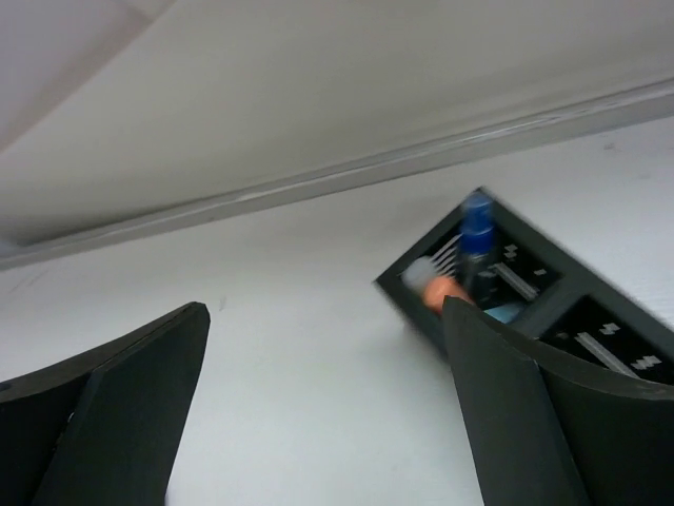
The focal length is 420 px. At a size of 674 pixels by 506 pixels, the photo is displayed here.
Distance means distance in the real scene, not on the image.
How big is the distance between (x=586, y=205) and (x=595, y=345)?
17.2 cm

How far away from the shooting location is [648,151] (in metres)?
0.406

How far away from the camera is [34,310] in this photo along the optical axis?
591mm

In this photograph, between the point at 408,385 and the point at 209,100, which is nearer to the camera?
the point at 408,385

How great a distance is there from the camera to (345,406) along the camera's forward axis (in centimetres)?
40.0

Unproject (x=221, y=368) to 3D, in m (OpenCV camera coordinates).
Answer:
(-0.129, 0.124, 0.458)

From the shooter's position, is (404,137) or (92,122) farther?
(404,137)

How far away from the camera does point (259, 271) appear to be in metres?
0.494

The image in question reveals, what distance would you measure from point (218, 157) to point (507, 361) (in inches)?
18.62

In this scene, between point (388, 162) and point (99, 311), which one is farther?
point (99, 311)

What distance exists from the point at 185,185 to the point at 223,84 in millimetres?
196

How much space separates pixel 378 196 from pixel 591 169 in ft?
0.723

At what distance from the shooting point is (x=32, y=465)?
0.065 meters

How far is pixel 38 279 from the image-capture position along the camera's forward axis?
615mm

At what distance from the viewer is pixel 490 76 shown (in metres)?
0.418

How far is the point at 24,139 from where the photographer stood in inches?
17.78

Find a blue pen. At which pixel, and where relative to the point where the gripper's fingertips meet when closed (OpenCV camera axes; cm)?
(476,227), offset (9.9, -3.9, 13.4)

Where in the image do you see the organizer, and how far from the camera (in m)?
[548, 306], 0.256 m

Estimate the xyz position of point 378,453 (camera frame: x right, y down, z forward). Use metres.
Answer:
(0.036, 0.178, 0.374)
